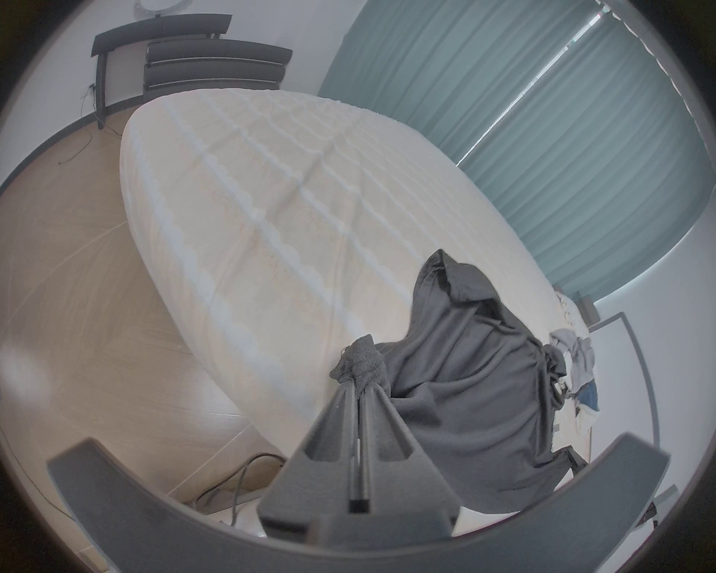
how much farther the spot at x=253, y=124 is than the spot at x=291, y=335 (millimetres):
96
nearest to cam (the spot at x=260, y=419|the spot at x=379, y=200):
spot at x=260, y=419
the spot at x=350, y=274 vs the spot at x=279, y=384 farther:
spot at x=350, y=274
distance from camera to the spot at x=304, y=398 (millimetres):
123
